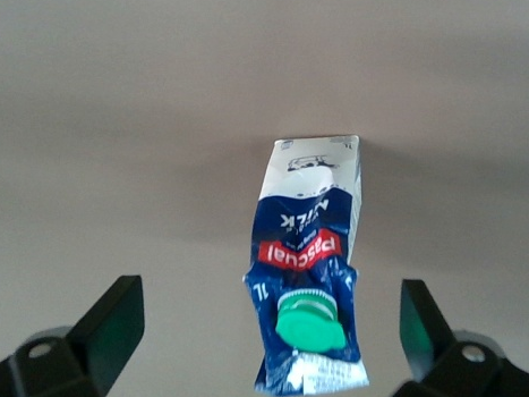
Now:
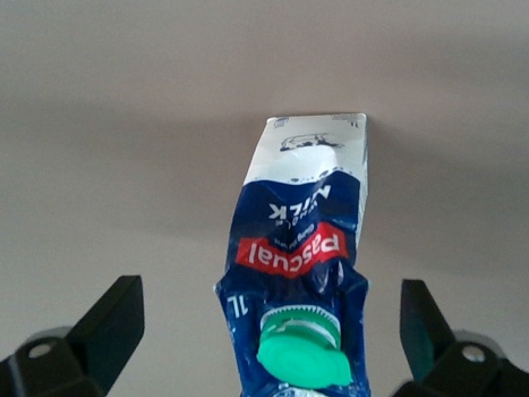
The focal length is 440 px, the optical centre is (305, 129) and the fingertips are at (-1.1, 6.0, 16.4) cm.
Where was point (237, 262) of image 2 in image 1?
[259, 260]
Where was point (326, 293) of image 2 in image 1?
[326, 281]
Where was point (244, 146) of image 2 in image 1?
[256, 165]
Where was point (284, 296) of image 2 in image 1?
[295, 284]
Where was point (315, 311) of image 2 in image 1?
[318, 294]
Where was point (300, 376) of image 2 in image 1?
[308, 342]
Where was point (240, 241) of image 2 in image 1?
[260, 244]
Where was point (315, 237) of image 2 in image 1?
[317, 240]
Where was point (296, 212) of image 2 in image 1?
[302, 221]
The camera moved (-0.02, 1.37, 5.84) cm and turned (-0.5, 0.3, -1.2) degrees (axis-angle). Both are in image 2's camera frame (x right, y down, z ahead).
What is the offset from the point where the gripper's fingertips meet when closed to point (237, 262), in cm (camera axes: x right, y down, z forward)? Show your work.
Match in image 1: (259, 260)
Lens distortion: small
Without the rotation = (259, 260) rotated by (0.5, -0.3, 1.2) degrees = (254, 255)
Disparity in x = 254 - 237 = 17 px
Pixels from centre = 254 - 305 = -51 px
Depth = (focal length · move right - pixels from centre · move ahead) / disparity = (440 · (-0.02) - (-51) · 5.84) / 17 = (-8.8 - (-297.84)) / 17 = 289.04 / 17 = 17.0 cm
Right of the camera = (x - centre x) · depth / focal length = (237 - 305) · 17.0 / 440 = -2.6 cm
Down from the camera = (y - centre y) · depth / focal length = (262 - 129) · 17.0 / 440 = 5.1 cm
Offset = (right, down, depth) - fingertips = (-2.6, 5.1, 17.0) - (-1.1, 6.0, 16.4) = (-1.5, -0.9, 0.6) cm
Would the fingertips close on that exact spot? maybe
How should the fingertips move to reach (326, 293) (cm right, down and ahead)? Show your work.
Match in image 1: (326, 281)
Lens distortion: small
Without the rotation = (326, 281) rotated by (0.5, -0.3, 1.2) degrees = (320, 277)
Disparity in y = 277 - 293 = -16 px
Pixels from centre = 277 - 129 = 148 px
Depth = (focal length · move down - pixels from centre · move ahead) / disparity = (440 · 1.37 - 148 · 5.84) / (-16) = (602.8 - 864.32) / (-16) = -261.52 / (-16) = 16.3 cm
Right of the camera = (x - centre x) · depth / focal length = (326 - 305) · 16.3 / 440 = 0.8 cm
Down from the camera = (y - centre y) · depth / focal length = (293 - 129) · 16.3 / 440 = 6.1 cm
Offset = (right, down, depth) - fingertips = (0.8, 6.1, 16.3) - (-1.1, 6.0, 16.4) = (1.9, 0.1, -0.1) cm
Would the fingertips close on that exact spot? yes
